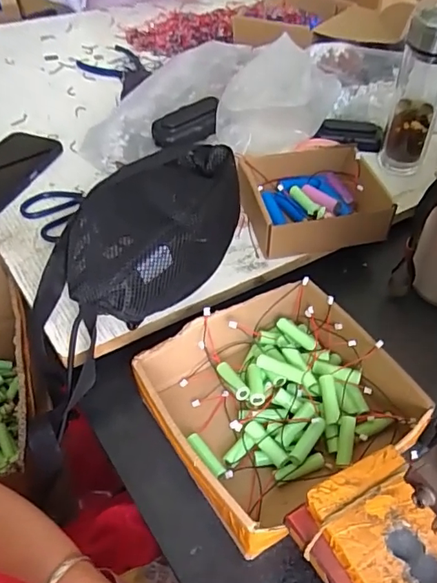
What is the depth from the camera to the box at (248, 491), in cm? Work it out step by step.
Opposite edges: (188, 472), (381, 342)
Physical size parallel to the image plane ≈ 21.6 cm
Size in pixels = √((381 − 188)² + (472 − 342)²) = 233 px
Focal length ≈ 500 px
Distance from the camera = focal length × physical size ÷ size in pixels = 500 × 21.6 ÷ 233 = 46.4 cm
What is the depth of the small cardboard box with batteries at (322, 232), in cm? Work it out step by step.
Opposite edges: (241, 203), (394, 203)
Physical size parallel to the image plane ≈ 19.1 cm
Size in pixels = 394 − 241 = 153 px
Distance from the camera = focal length × physical size ÷ size in pixels = 500 × 19.1 ÷ 153 = 62.4 cm
